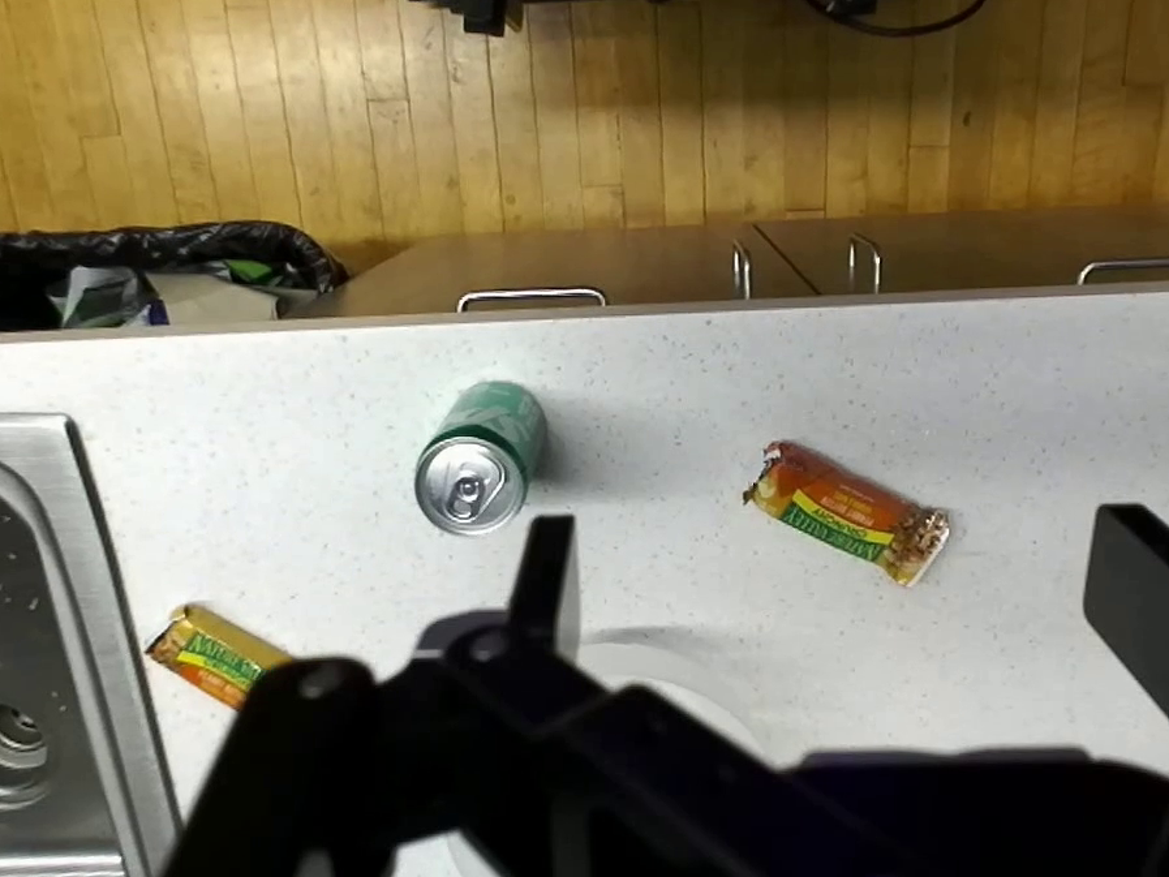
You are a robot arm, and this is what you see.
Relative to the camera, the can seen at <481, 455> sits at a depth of 474 mm.
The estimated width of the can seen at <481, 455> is 51 mm.
